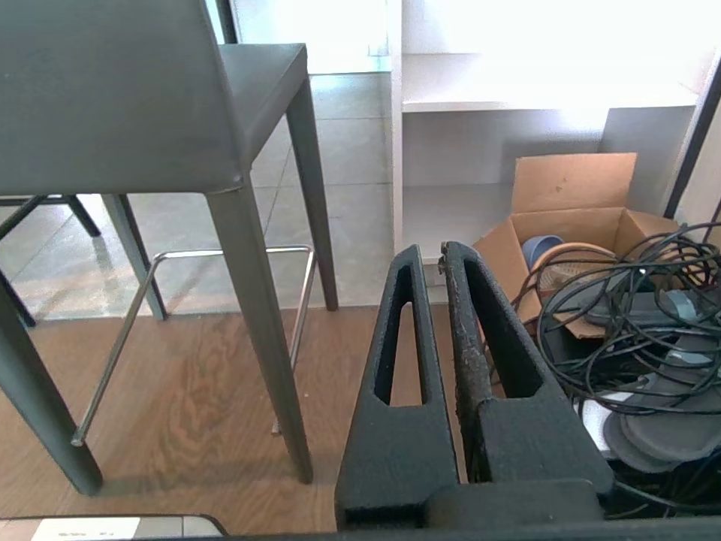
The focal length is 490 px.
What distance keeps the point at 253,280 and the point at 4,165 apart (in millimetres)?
250

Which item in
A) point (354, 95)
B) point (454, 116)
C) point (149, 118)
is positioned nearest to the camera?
point (149, 118)

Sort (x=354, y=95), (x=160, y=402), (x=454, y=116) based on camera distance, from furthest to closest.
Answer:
(x=354, y=95) → (x=454, y=116) → (x=160, y=402)

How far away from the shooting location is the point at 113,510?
2.637ft

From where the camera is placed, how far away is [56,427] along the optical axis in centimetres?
73.4

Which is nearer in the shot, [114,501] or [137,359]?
[114,501]

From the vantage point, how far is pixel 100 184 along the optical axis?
48.8 cm

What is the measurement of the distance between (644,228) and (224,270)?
967mm

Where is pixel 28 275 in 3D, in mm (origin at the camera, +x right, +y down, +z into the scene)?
(-848, 13, 1324)

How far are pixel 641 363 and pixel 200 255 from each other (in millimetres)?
1043

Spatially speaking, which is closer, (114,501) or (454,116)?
(114,501)

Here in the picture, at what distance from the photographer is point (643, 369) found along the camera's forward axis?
535 mm

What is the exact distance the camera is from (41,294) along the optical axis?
4.114 ft

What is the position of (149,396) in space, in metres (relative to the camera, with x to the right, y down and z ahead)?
(-0.404, 0.244, 0.977)

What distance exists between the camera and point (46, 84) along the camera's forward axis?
0.433 meters

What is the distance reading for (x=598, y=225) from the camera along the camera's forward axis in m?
0.950

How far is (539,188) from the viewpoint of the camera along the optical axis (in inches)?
36.26

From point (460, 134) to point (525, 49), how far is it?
239 mm

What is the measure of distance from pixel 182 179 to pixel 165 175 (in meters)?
0.016

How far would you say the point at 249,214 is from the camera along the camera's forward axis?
1.693ft

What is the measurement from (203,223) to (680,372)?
1.279 m

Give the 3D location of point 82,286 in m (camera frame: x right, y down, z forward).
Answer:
(-0.686, 0.040, 1.267)

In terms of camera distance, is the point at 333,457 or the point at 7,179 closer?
the point at 7,179
